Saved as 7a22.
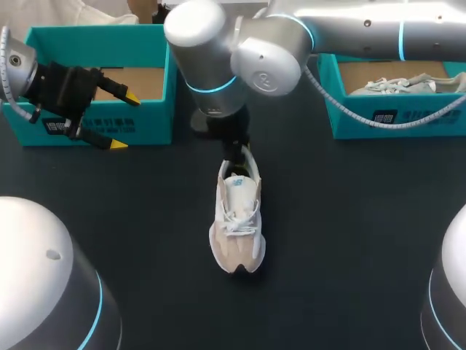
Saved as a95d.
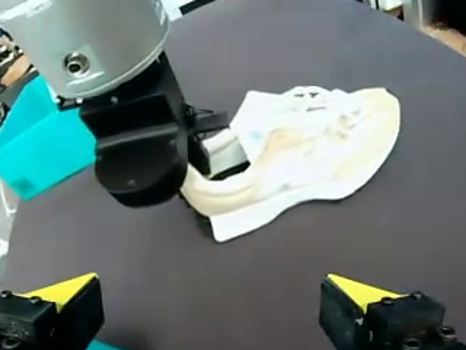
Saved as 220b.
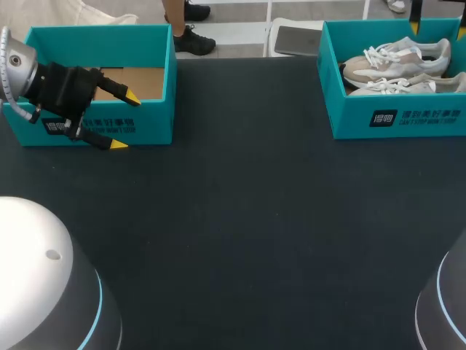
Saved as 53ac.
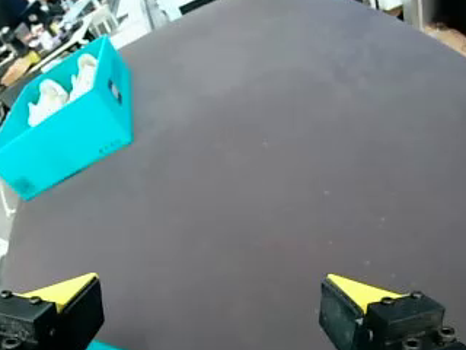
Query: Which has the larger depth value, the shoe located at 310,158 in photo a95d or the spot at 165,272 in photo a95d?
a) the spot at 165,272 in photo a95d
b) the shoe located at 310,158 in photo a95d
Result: a
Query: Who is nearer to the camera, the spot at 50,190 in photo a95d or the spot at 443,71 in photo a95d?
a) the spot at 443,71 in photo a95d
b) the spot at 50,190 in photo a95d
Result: a
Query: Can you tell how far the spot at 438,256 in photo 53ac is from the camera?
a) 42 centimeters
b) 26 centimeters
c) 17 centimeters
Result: b
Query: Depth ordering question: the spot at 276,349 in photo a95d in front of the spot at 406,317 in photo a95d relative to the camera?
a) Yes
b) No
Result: b
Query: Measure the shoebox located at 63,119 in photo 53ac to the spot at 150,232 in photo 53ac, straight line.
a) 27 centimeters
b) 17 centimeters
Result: a
